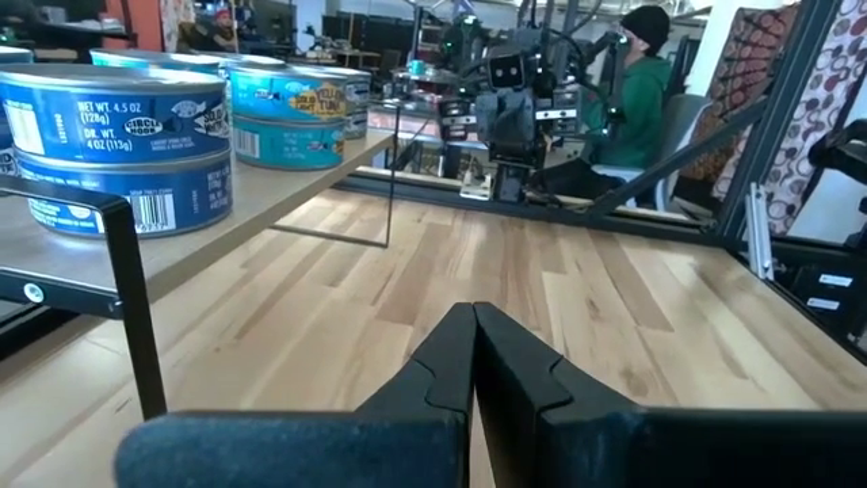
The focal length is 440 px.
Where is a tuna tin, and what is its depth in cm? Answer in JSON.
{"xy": [278, 147], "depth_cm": 31.4}
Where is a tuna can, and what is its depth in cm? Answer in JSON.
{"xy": [176, 191], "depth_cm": 19.1}
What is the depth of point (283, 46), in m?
4.112
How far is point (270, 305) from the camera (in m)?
0.420
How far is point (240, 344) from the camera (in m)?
0.363
